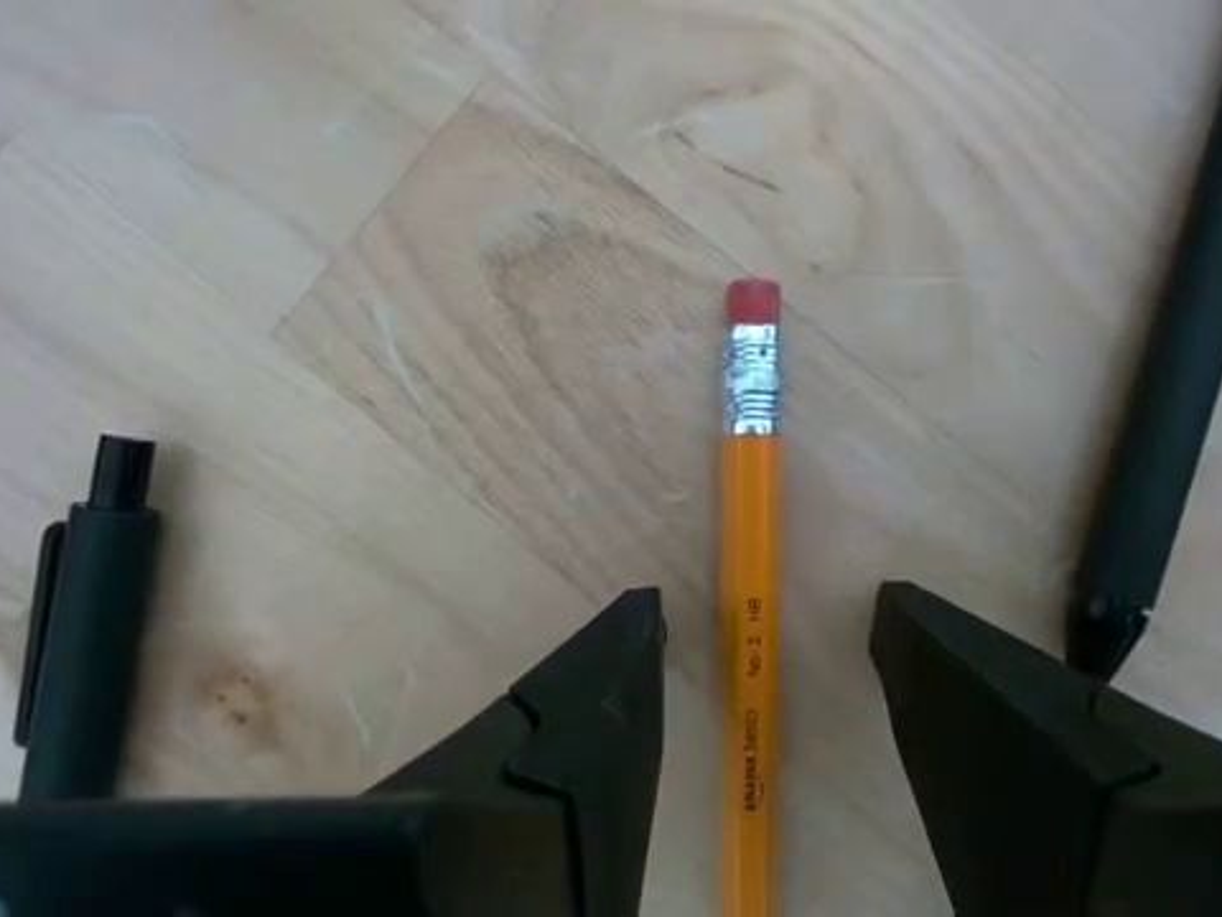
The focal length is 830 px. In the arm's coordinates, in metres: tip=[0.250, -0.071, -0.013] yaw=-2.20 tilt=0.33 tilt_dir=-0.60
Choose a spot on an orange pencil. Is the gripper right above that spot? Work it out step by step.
Orange pencil: at (749, 599)
Where the gripper would land: (765, 610)
Error right in the image ~ -0.003 m
Error up in the image ~ 0.002 m
Image right, in the arm's axes = (cos(yaw), sin(yaw)) = (cos(-2.20), sin(-2.20)) = (-0.589, -0.808)
Image up, in the arm's axes = (-sin(yaw), cos(yaw)) = (0.808, -0.589)
Move = error right * image right + error up * image up = -0.003 * (-0.589, -0.808) + 0.002 * (0.808, -0.589) = (0.003, 0.001) m
Goal = tip + move = (0.250, -0.071) + (0.003, 0.001) = (0.253, -0.070) m
Distance to move = sqrt(0.003**2 + 0.001**2) = 0.003 m
Lined up (within 0.02 m)? 0.003 < 0.02, so yes
